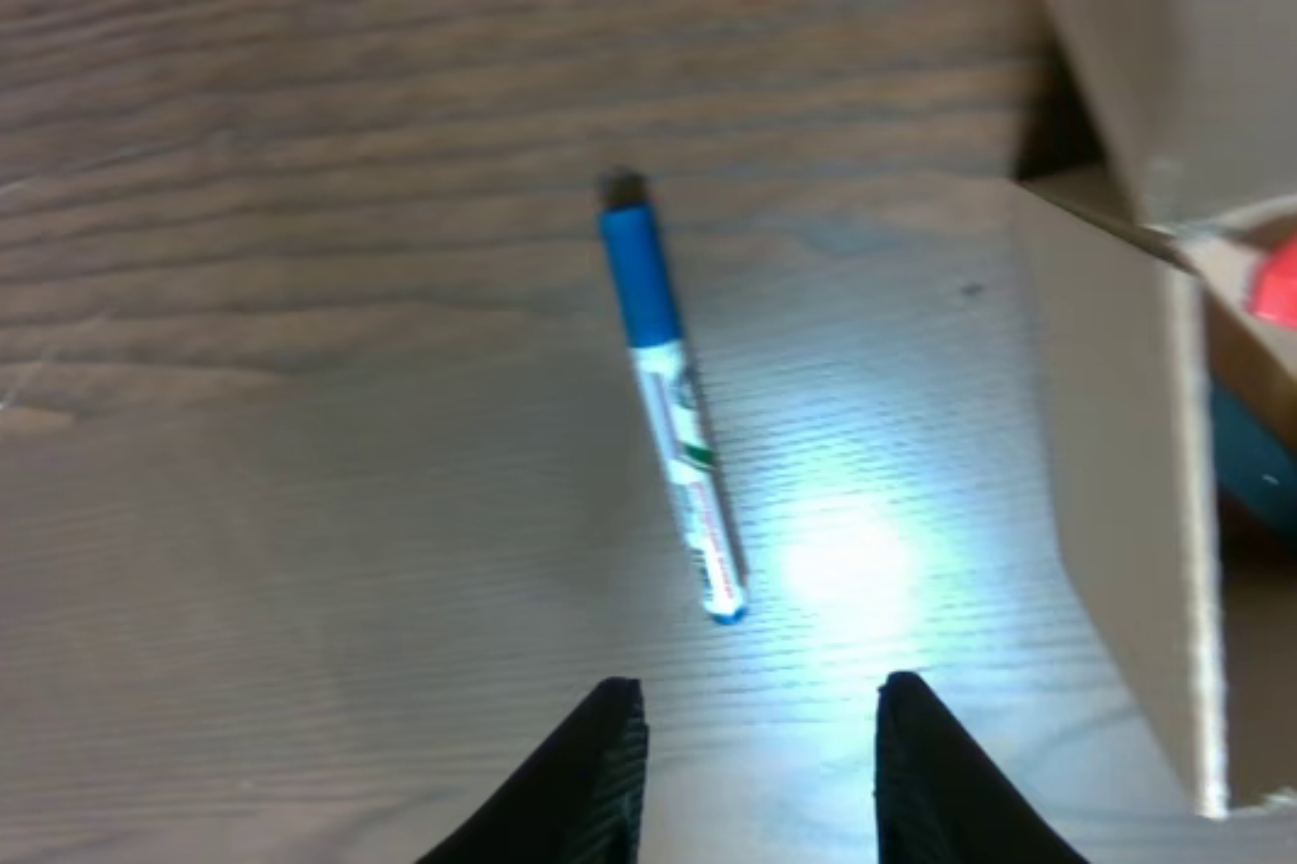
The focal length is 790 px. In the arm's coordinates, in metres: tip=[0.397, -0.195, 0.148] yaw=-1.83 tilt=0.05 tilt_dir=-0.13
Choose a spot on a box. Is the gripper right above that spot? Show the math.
Box: pixel (1286, 125)
Spot straight below the gripper: (749, 343)
Gap right in the picture ≈ 0.087 m
Gap up in the picture ≈ 0.066 m
Picture right, in the arm's axes = (cos(yaw), sin(yaw)) = (cos(-1.83), sin(-1.83)) = (-0.256, -0.967)
Picture up, in the arm's axes = (-sin(yaw), cos(yaw)) = (0.967, -0.256)
Move = gap right · picture right + gap up · picture up = 0.087 · (-0.256, -0.967) + 0.066 · (0.967, -0.256) = (0.042, -0.101) m
Goal = tip + move = (0.397, -0.195) + (0.042, -0.101) = (0.439, -0.296) m
Length of the move = √(0.042² + (-0.101)²) = 0.109 m
Lined up (within 0.02 m)? 0.109 ≥ 0.02, so no
